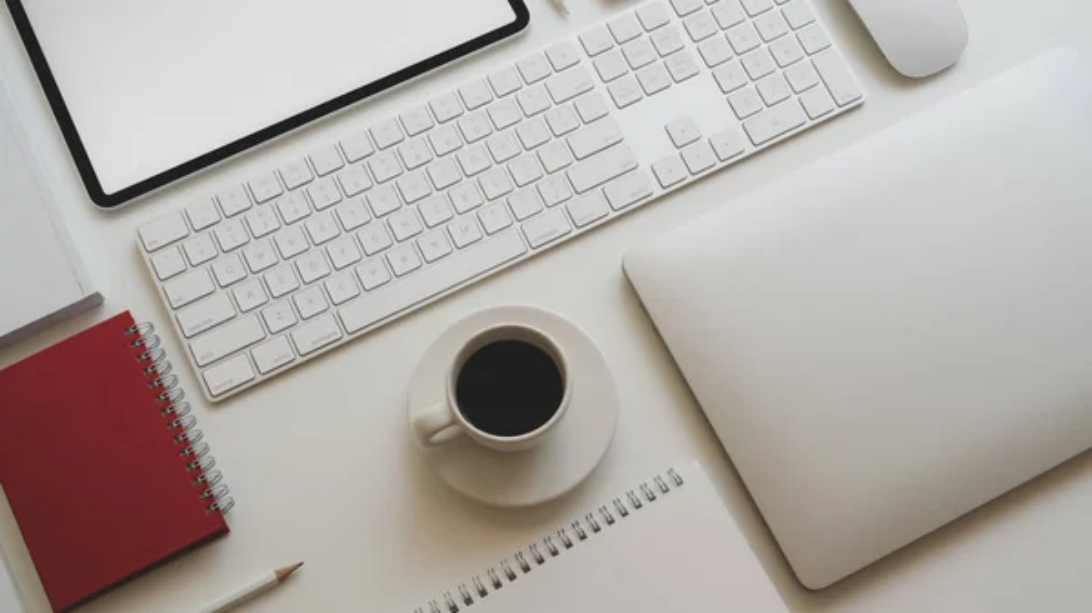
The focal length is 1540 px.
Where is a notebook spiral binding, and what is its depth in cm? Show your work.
Location: (181, 417)
Endpoints: (137, 324), (224, 512)
Size in the image = √((224 - 137)² + (512 - 324)²) = 207 px
Actual size ≈ 11.9 cm
Depth = focal length · actual size / size in the image = 1540 · 11.9 / 207 = 88.5 cm
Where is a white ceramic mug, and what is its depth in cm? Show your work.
Location: (457, 422)
Endpoints: (421, 444), (559, 346)
Size in the image = √((559 - 421)² + (444 - 346)²) = 169 px
Actual size ≈ 9.1 cm
Depth = focal length · actual size / size in the image = 1540 · 9.1 / 169 = 82.9 cm
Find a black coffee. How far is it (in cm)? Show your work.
Location: (508, 388)
Endpoints: (455, 395), (563, 381)
Size in the image = √((563 - 455)² + (395 - 381)²) = 109 px
Actual size ≈ 5.9 cm
Depth = focal length · actual size / size in the image = 1540 · 5.9 / 109 = 83.4 cm
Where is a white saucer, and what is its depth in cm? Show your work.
Location: (546, 455)
Endpoints: (410, 417), (617, 415)
Size in the image = √((617 - 410)² + (417 - 415)²) = 207 px
Actual size ≈ 11.8 cm
Depth = focal length · actual size / size in the image = 1540 · 11.8 / 207 = 87.8 cm
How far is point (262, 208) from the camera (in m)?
0.925
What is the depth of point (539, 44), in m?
0.974
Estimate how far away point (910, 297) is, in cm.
88.6
